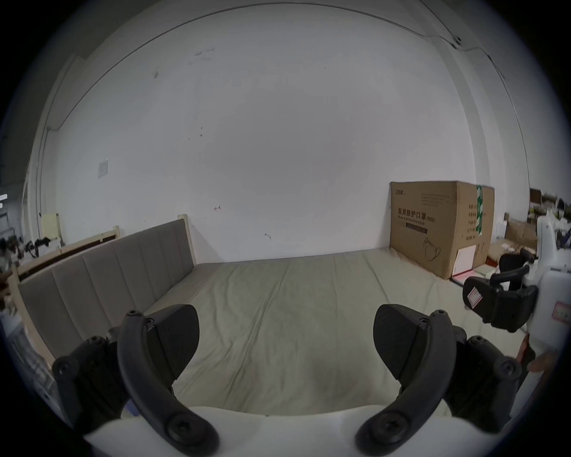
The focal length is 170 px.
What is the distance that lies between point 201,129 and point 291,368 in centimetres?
139.2

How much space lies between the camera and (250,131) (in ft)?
3.265

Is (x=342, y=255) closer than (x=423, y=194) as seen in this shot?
No

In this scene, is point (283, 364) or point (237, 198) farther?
point (237, 198)

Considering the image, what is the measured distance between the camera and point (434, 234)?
0.679m

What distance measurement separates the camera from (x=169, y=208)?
3.578ft

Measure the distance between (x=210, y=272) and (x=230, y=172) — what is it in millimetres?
668

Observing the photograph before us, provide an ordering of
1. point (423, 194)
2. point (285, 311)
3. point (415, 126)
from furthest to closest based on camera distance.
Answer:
point (415, 126) → point (423, 194) → point (285, 311)

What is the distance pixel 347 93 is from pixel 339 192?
76.7cm

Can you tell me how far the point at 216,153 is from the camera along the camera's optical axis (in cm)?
102.1

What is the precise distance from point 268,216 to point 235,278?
45.3 centimetres

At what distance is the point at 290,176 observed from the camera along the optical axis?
106.5cm

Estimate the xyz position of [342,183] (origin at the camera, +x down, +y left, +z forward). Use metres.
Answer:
(-0.311, -0.379, 1.075)

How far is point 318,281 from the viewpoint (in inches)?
31.49

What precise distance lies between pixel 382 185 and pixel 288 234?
2.539 feet

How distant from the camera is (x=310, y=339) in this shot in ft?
1.475

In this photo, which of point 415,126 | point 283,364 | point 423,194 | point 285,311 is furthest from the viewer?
point 415,126

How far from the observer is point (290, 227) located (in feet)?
3.717

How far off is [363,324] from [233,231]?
3.135 feet

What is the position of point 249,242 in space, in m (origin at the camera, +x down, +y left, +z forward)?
(0.094, 0.250, 1.152)

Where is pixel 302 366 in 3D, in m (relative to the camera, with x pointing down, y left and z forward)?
(0.361, -0.044, 0.351)

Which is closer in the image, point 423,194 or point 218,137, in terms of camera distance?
point 423,194

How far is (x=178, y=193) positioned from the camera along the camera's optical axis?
3.513ft
